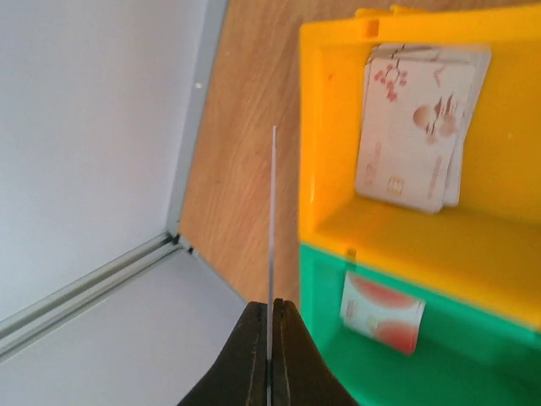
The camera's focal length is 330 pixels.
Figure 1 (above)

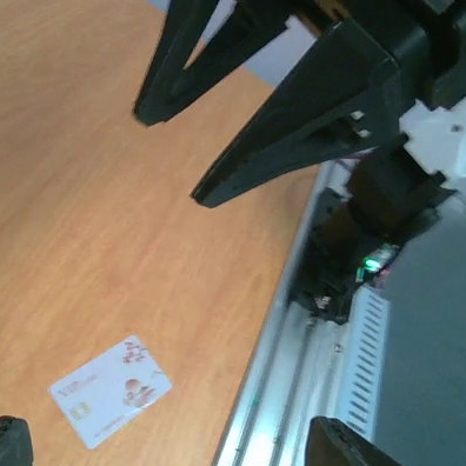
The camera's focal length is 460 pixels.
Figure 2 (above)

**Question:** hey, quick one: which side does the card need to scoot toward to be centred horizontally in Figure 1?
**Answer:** Left

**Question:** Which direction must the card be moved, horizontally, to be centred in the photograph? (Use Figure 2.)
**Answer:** Right

